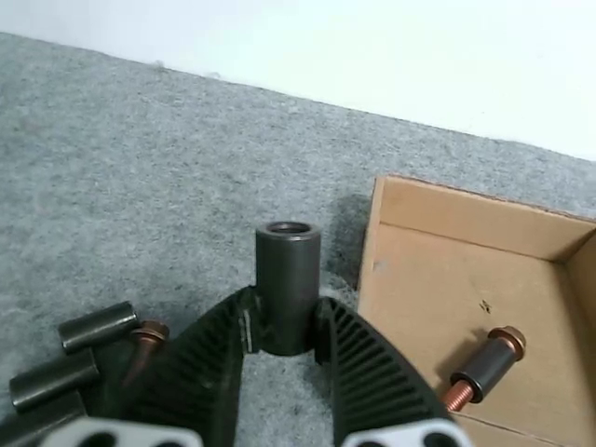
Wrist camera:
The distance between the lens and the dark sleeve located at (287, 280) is 4.6 in.
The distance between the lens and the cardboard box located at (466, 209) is 11.5 in.
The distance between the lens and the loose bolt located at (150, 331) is 8.2 in.
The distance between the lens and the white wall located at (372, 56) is 16.2 in.
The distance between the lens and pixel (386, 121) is 17.2 in.
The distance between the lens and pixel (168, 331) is 8.5 in.
